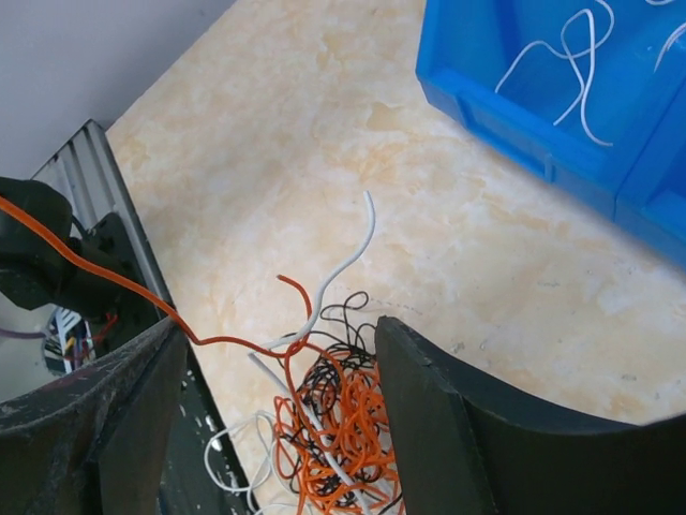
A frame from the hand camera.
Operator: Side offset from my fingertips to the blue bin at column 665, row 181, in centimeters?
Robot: 16.7 centimeters to the right
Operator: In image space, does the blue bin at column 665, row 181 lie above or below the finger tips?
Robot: Above
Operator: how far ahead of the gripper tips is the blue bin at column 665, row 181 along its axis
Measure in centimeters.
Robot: About 7.6 centimeters
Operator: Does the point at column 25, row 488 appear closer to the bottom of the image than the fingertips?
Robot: Yes
